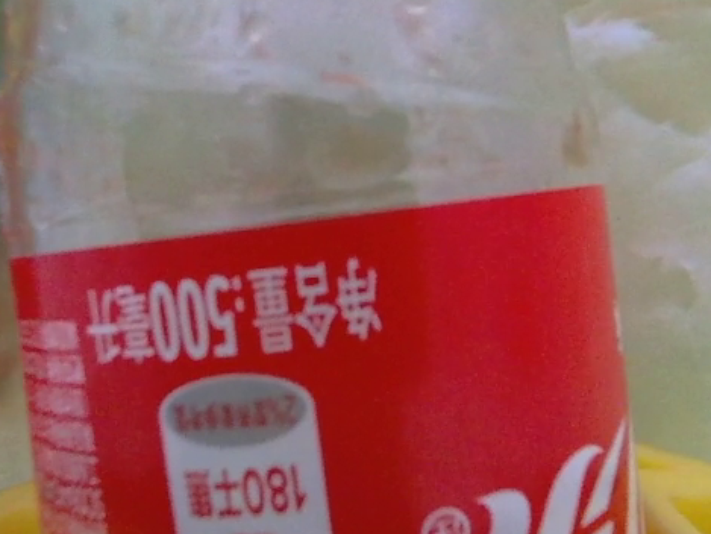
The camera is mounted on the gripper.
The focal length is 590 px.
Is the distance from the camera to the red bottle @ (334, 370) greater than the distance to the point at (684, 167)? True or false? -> false
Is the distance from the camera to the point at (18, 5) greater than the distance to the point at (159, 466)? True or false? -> true
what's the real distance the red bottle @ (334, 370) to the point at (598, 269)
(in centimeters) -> The estimated distance from the point at (598, 269) to the red bottle @ (334, 370) is 3.1 centimeters.
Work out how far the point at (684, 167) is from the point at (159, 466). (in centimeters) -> The direct distance between the point at (684, 167) and the point at (159, 466) works out to 8.2 centimeters.
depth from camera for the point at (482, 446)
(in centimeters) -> The estimated depth of the point at (482, 446) from the camera is 5.2 centimeters.
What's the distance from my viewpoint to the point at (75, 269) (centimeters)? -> The camera's distance to the point at (75, 269) comes out to 5.5 centimeters.
